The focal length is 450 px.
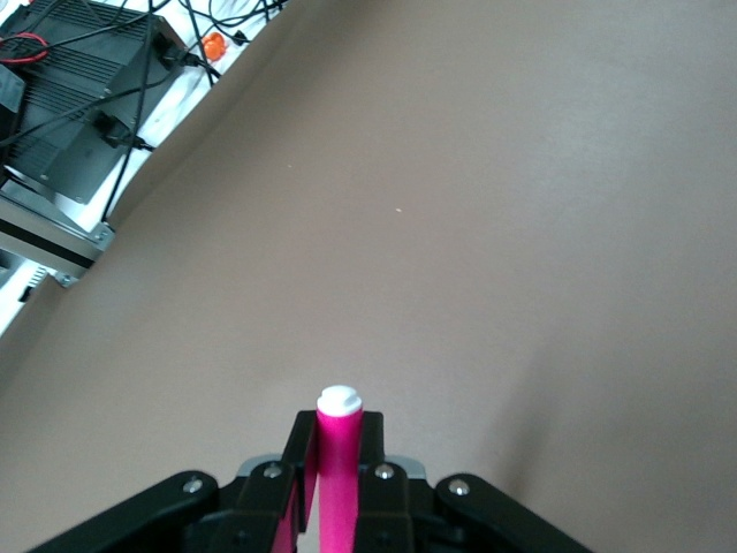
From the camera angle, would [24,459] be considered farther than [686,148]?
Yes

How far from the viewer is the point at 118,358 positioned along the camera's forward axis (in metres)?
0.44

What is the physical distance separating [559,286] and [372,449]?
26.4 cm

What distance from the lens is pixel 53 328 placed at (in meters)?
0.48

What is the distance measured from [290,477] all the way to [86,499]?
0.39 m

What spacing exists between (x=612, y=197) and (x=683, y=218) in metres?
0.05

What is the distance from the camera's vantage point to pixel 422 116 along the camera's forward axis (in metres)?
0.44

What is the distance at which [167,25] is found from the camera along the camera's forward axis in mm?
553

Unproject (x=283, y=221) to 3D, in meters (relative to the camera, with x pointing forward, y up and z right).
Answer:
(0.443, 0.056, -0.087)

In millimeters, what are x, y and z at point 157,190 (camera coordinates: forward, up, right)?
(508, 100, -245)

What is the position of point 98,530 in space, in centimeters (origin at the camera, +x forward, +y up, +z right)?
(9.5, -5.4, -5.9)

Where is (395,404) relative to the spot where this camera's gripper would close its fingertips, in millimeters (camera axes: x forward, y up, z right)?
(187, -40, 30)

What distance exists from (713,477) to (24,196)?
2.211ft

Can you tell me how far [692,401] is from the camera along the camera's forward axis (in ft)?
0.97

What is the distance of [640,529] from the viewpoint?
0.920 feet

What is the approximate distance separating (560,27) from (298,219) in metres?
0.32

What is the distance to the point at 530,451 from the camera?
31.3cm

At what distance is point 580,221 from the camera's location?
35.9 centimetres

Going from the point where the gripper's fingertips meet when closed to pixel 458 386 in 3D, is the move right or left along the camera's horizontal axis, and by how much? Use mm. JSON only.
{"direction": "right", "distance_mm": 78}

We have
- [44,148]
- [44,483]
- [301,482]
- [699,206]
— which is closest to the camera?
[301,482]

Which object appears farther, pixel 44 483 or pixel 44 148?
pixel 44 148

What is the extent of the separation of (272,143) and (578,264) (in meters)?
0.33

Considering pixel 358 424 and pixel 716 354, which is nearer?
pixel 358 424

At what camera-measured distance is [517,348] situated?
1.114 ft

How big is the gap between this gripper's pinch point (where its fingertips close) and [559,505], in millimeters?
212

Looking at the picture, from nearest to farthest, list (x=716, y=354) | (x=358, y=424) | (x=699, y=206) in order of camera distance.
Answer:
1. (x=358, y=424)
2. (x=716, y=354)
3. (x=699, y=206)

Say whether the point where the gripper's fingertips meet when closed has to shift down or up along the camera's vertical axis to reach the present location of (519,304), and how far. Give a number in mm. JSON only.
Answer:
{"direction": "up", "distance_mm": 39}
